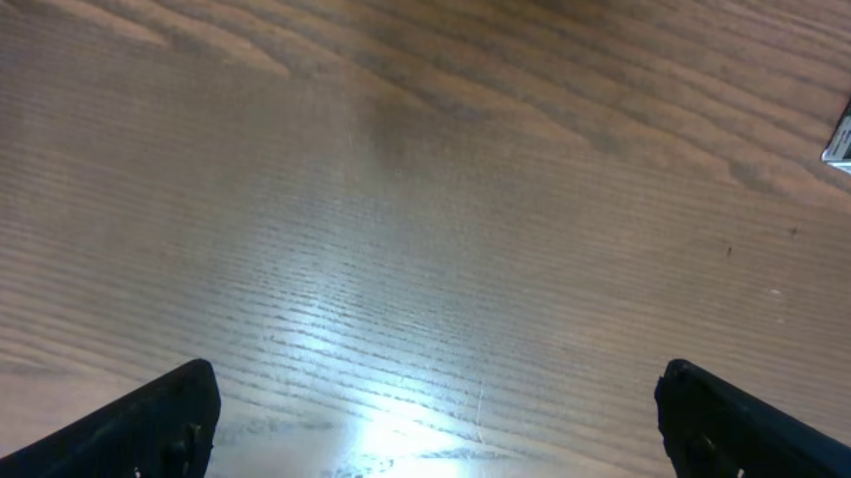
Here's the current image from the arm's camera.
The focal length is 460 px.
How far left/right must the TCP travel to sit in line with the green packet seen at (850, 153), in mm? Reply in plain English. The lateral shift required before the jaws line up with the green packet seen at (850, 153) is 221 mm to the right.
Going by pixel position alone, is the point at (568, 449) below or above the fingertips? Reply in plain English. The point at (568, 449) appears below the fingertips in the photo.
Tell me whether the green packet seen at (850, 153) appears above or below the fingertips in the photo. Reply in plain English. In the photo, the green packet seen at (850, 153) is above the fingertips.
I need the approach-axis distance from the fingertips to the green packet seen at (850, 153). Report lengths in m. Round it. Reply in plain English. To be level with the green packet seen at (850, 153), the gripper must still advance 0.16 m.
